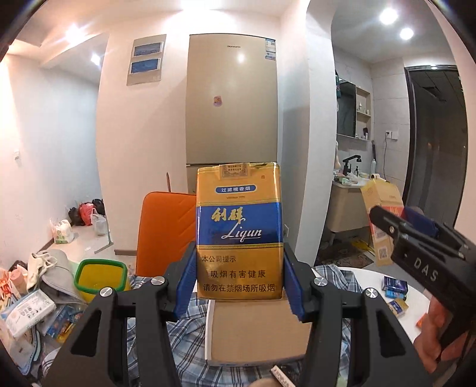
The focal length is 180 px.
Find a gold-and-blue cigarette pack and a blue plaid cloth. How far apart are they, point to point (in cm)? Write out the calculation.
Gold-and-blue cigarette pack: at (240, 253), depth ≈ 9.9 cm
Blue plaid cloth: at (187, 332), depth ≈ 29.3 cm
Difference across the image ≈ 26.8 cm
Depth difference = 29.3 - 9.9 = 19.4 cm
Distance = √(difference across the image² + depth difference²) = √(26.8² + 19.4²) = 33.1 cm
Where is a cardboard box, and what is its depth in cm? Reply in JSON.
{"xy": [380, 192], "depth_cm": 13.7}
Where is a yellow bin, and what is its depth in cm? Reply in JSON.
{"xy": [95, 274], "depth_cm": 32.5}
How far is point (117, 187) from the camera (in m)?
1.394
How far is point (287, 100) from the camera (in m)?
1.326
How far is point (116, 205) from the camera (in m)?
1.445
